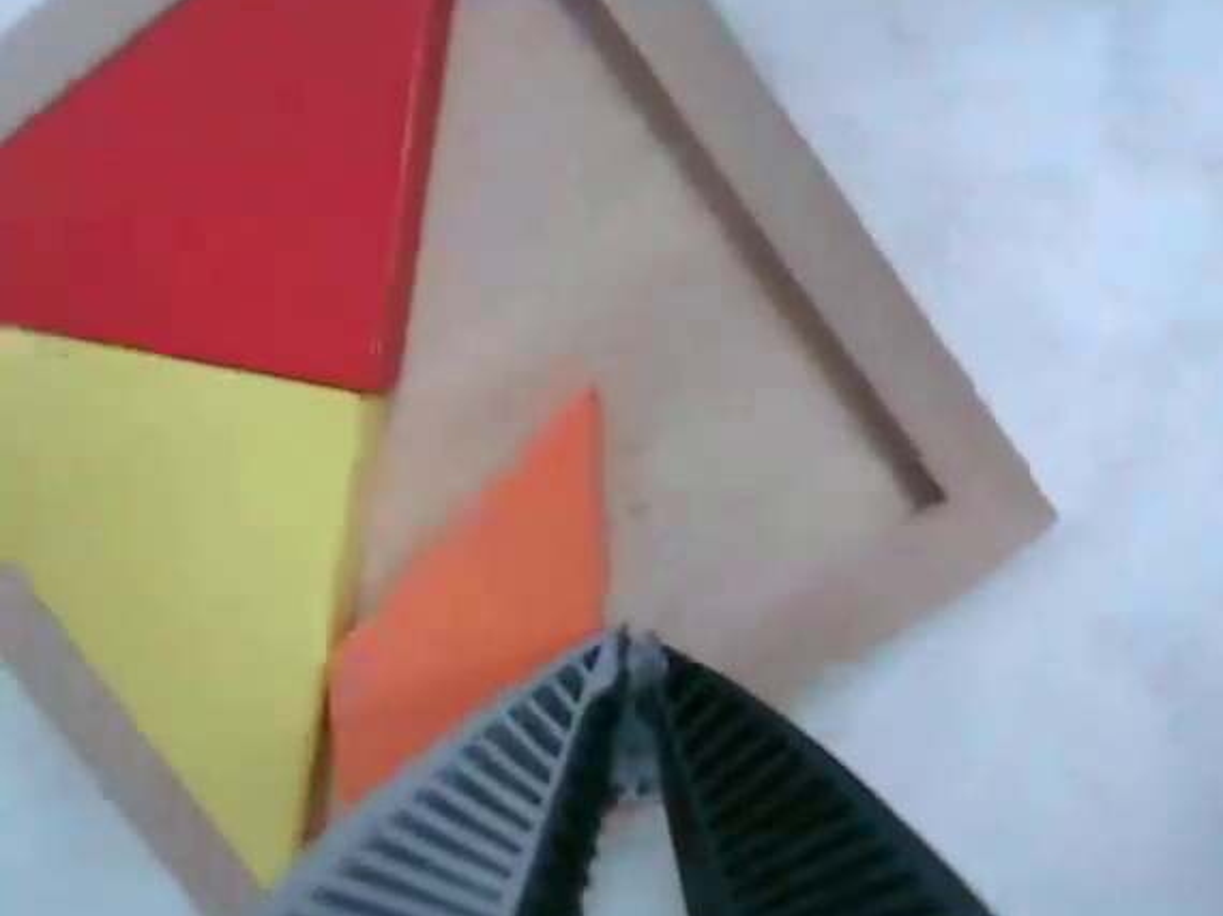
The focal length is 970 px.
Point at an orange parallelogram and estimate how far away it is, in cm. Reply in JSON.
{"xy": [483, 608], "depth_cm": 12.3}
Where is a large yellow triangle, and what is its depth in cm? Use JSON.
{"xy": [174, 558], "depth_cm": 11.8}
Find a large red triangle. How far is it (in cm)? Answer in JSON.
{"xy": [239, 170], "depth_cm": 11.2}
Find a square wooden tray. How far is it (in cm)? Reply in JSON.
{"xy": [827, 234], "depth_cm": 11.5}
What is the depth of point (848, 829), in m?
0.090
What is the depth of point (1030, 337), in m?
0.121
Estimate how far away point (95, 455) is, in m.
0.117
